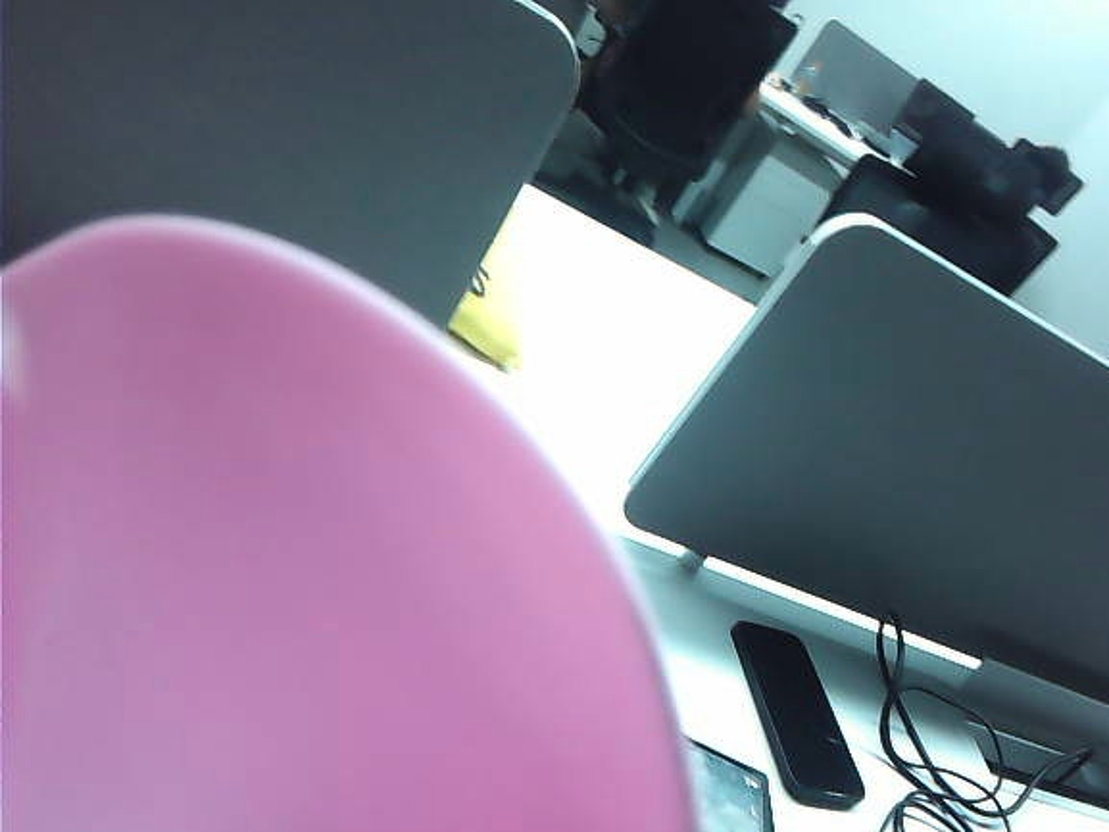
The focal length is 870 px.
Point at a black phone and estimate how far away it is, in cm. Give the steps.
Position in the image: (792, 715)
Edge pixels: (755, 623), (833, 809)
Size in the image = √((833 - 755)² + (809 - 623)²) = 202 px
True size ≈ 16.6 cm
Depth = focal length · true size / size in the image = 870 · 16.6 / 202 = 71.5 cm
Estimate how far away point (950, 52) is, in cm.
379.5
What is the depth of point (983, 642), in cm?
89.7
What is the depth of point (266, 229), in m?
0.57
